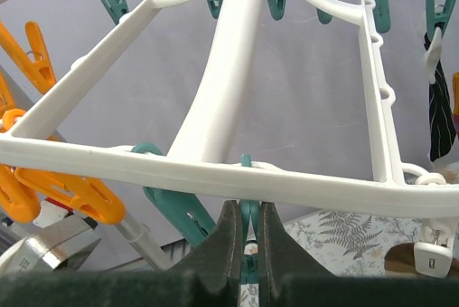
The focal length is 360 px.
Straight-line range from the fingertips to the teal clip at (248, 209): 2.1cm.
